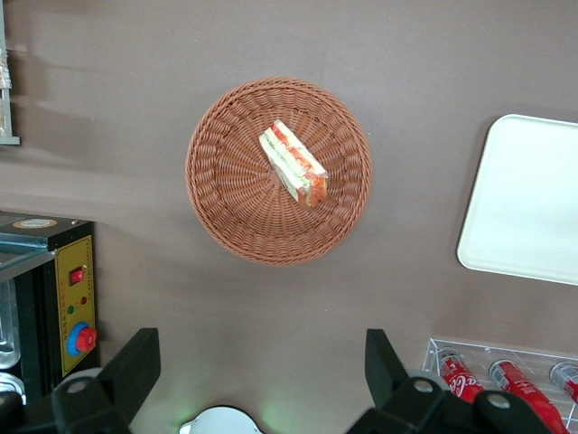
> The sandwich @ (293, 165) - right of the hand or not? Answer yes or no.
yes
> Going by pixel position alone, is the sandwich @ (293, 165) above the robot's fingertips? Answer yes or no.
yes
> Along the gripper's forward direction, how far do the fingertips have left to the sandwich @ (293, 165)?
about 347 millimetres
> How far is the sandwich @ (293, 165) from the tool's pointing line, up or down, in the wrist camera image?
up: 76 millimetres
